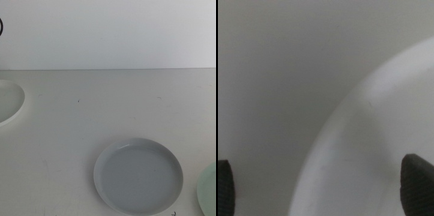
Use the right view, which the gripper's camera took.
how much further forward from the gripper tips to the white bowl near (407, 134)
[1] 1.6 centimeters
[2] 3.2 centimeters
[2]
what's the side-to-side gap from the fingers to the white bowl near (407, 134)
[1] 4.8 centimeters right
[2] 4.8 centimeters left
[1]
